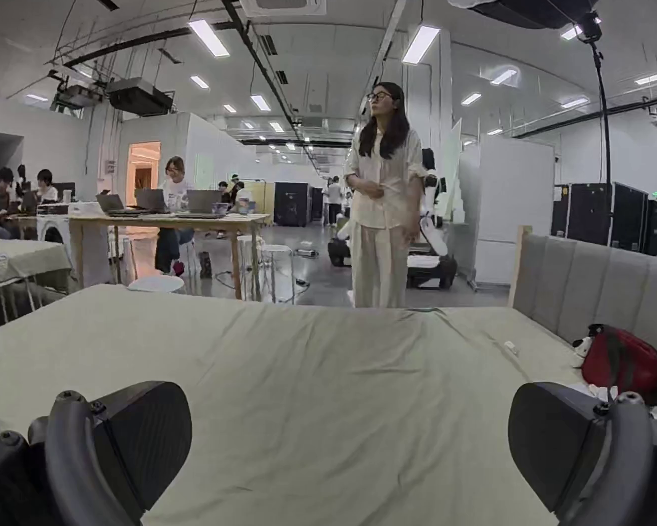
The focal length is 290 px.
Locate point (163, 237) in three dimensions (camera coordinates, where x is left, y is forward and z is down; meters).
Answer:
(1.640, 2.543, -0.224)

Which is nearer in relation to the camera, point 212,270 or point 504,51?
point 212,270

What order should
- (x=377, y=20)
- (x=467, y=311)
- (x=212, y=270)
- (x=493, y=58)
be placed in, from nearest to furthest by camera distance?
(x=467, y=311), (x=212, y=270), (x=377, y=20), (x=493, y=58)

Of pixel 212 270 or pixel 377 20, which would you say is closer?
pixel 212 270

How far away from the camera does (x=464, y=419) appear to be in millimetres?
492

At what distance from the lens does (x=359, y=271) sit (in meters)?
1.638

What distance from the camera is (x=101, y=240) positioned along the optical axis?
2.284 meters

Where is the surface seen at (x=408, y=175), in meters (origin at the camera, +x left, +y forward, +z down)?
(-0.417, 1.417, -0.460)

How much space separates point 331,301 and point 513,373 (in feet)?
6.557

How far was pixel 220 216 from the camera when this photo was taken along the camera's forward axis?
6.520 ft

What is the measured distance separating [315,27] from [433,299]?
6.181 metres

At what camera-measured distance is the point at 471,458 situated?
15.20 inches

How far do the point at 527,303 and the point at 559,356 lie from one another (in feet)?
1.250

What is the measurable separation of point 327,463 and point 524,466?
1.403ft

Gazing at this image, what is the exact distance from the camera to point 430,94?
16.840 ft

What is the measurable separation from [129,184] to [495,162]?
7955 millimetres

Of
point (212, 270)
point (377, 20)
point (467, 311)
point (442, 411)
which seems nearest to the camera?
point (442, 411)

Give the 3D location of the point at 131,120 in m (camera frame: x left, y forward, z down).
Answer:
(5.294, 5.801, -3.597)

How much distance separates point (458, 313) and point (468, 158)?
2845 millimetres

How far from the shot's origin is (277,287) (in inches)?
110.14

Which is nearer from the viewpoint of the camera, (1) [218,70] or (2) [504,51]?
(2) [504,51]

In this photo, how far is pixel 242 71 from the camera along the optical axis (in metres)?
5.956

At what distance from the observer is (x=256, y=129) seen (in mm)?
7690
